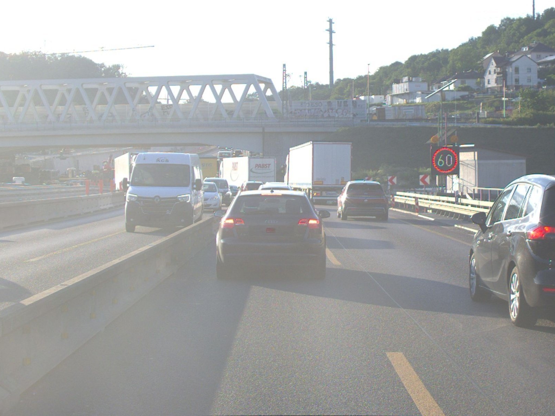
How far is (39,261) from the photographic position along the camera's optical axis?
22.6m

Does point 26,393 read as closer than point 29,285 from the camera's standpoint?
Yes

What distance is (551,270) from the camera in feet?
37.9

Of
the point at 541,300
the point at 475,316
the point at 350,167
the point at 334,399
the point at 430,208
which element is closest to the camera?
the point at 334,399

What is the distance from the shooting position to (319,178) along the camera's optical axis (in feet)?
242

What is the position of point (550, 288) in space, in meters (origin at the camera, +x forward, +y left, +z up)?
(11.52, -2.66, -0.77)

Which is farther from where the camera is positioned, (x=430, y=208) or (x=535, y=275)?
(x=430, y=208)

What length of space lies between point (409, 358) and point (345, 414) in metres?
2.74

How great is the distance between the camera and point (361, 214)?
155 feet

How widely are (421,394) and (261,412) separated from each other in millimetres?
1361

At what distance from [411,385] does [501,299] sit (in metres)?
5.78

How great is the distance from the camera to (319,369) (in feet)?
32.7

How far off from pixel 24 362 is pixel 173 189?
92.3ft

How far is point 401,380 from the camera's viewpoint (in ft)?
30.4

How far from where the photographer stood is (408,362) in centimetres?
1028

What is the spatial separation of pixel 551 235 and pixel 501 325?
1917mm

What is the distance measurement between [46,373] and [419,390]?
2.78m

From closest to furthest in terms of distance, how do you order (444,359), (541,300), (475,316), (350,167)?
(444,359) < (541,300) < (475,316) < (350,167)

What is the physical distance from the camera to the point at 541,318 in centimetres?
1172

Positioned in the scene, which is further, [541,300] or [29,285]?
[29,285]

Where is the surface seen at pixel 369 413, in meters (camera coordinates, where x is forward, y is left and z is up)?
(7.92, -0.62, -1.36)

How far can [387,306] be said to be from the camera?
49.3 feet

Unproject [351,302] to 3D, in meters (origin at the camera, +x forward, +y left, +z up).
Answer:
(15.41, -0.96, -1.22)
